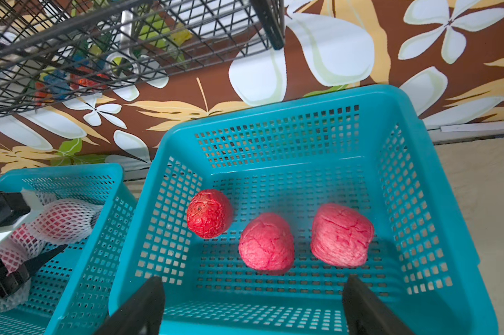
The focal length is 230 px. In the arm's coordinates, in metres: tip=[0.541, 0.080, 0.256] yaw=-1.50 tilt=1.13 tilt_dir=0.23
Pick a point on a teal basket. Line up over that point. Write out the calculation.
Teal basket: pixel (343, 148)
Where the gripper would land: (304, 321)
Error right in the image ≈ 0.079 m
Error up in the image ≈ 0.213 m
Image right, in the arm's axes = (cos(yaw), sin(yaw)) = (cos(-1.50), sin(-1.50)) = (0.071, -0.997)
Image up, in the arm's axes = (-sin(yaw), cos(yaw)) = (0.997, 0.071)
Move = error right × image right + error up × image up = 0.079 × (0.071, -0.997) + 0.213 × (0.997, 0.071) = (0.218, -0.064) m
Goal = tip + move = (0.541, 0.080) + (0.218, -0.064) = (0.759, 0.016) m
Distance to move = √(0.218² + (-0.064)²) = 0.227 m
Lined up to begin with (within 0.02 m)? 0.227 ≥ 0.02, so no
